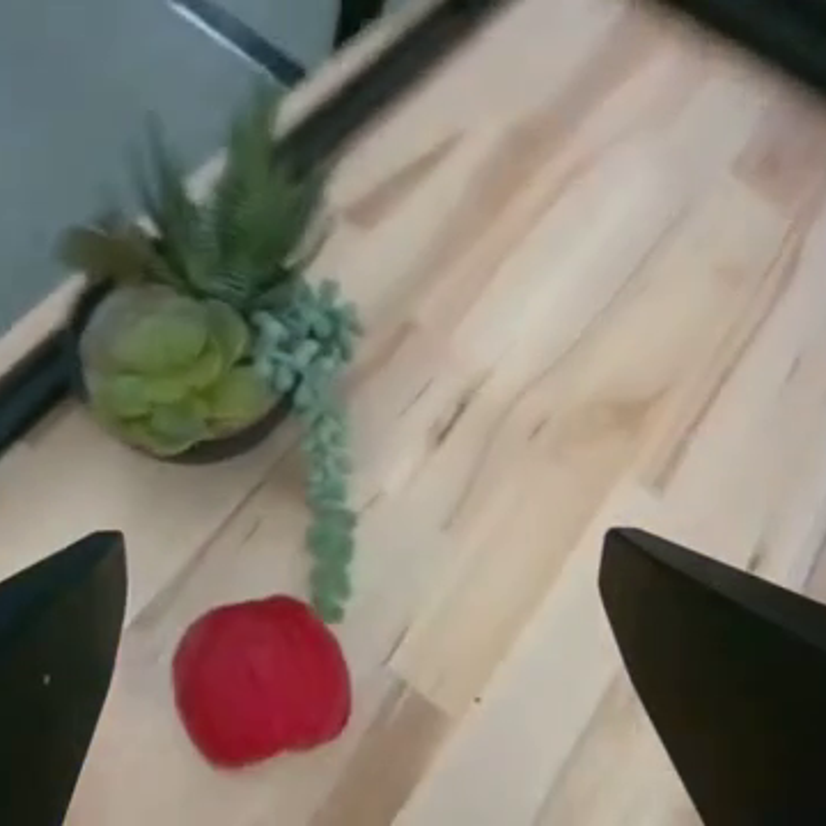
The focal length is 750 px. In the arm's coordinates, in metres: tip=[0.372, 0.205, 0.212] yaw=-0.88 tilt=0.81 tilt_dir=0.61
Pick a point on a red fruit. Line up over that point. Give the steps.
Red fruit: pixel (258, 680)
Going straight down, the gripper lands at: (299, 688)
Offset right in the picture ≈ -0.015 m
Offset up in the picture ≈ 0.002 m
Picture right, in the arm's axes = (cos(yaw), sin(yaw)) = (cos(-0.88), sin(-0.88)) = (0.637, -0.771)
Picture up, in the arm's axes = (-sin(yaw), cos(yaw)) = (0.771, 0.637)
Move = offset right · picture right + offset up · picture up = -0.015 · (0.637, -0.771) + 0.002 · (0.771, 0.637) = (-0.008, 0.013) m
Goal = tip + move = (0.372, 0.205) + (-0.008, 0.013) = (0.364, 0.218) m
Length of the move = √((-0.008)² + 0.013²) = 0.015 m
Lined up before moving (within 0.02 m)? 0.015 < 0.02, so yes
